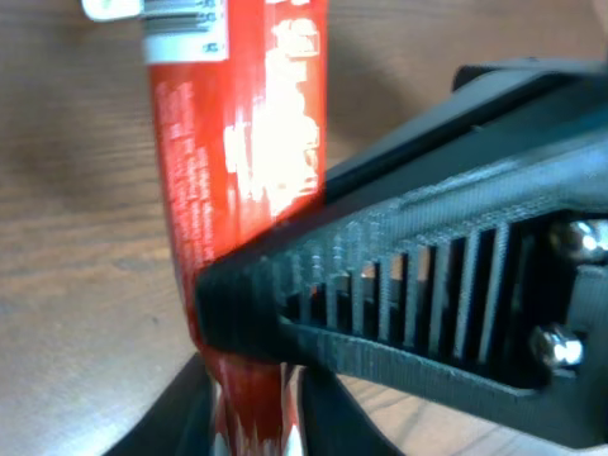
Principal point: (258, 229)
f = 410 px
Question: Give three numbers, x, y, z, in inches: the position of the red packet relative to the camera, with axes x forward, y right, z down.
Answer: (2.5, -0.1, -1.1)

